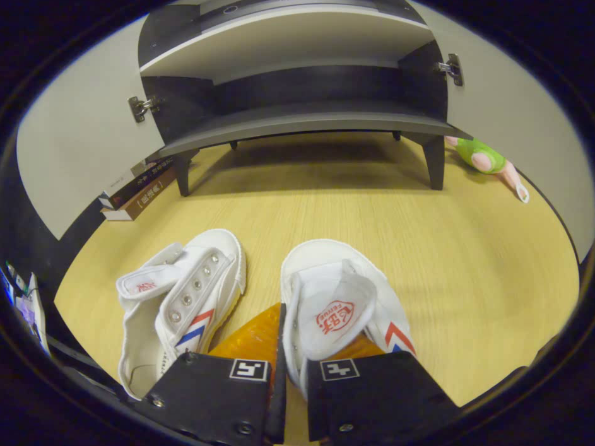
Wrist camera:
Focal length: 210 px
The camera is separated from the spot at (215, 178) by 0.400 metres.
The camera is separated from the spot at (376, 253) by 0.212 metres.
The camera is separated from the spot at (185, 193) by 0.357 metres.
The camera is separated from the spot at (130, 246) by 0.269 metres.
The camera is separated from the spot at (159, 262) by 0.141 metres.
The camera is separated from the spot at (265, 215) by 0.284 metres.
